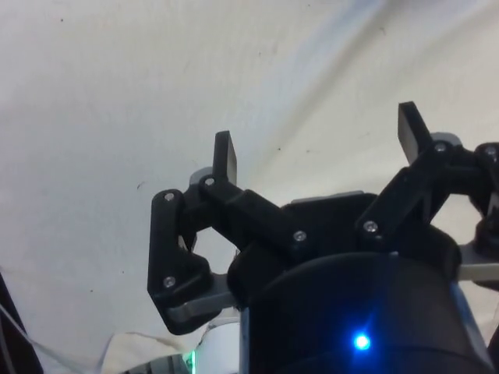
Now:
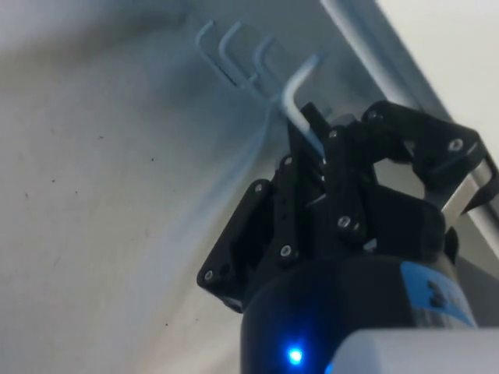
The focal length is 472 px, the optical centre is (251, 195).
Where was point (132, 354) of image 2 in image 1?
[246, 172]
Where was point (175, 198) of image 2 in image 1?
[311, 15]
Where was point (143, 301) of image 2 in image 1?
[263, 122]
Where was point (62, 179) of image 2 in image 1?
out of view
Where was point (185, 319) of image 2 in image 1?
[299, 149]
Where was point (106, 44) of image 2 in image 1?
out of view
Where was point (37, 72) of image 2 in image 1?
out of view
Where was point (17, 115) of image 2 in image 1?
out of view
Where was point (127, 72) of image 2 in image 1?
out of view
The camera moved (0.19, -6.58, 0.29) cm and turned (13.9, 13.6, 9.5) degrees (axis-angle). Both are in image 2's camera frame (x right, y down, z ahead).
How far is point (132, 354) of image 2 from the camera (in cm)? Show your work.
Match in image 1: (246, 172)
Lens distortion: small
With the camera's turn undone = (246, 172) rotated by (-13.9, -13.6, -9.5) degrees = (136, 300)
Disparity in y = 300 - 354 = -54 px
Pixels from centre = 300 - 195 = 105 px
Depth = (focal length * move down - pixels from centre * move ahead) / disparity = (472 * (-6.58) - 105 * 0.29) / (-54) = (-3105.76 - 30.45) / (-54) = -3136.21 / (-54) = 58.1 cm
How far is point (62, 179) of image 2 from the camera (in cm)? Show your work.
Match in image 1: out of view, so can't triangulate
Estimated depth: about 48.7 cm
